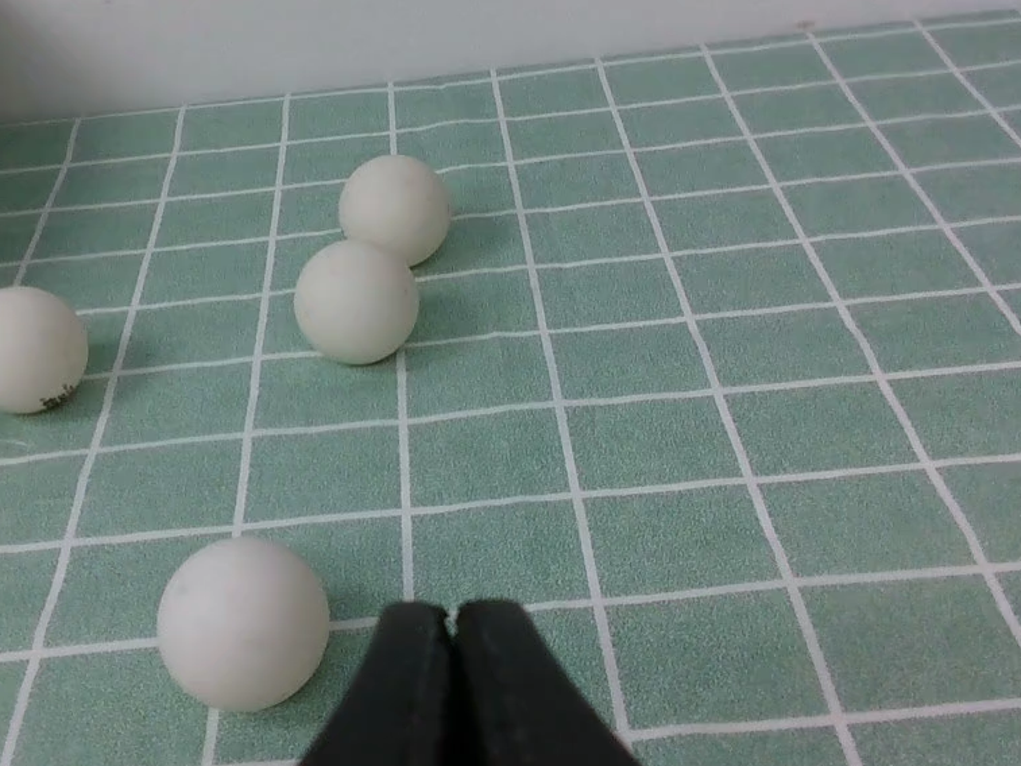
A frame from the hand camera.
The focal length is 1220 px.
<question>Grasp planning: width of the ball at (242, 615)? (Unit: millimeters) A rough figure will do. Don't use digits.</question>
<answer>Forty millimetres.</answer>
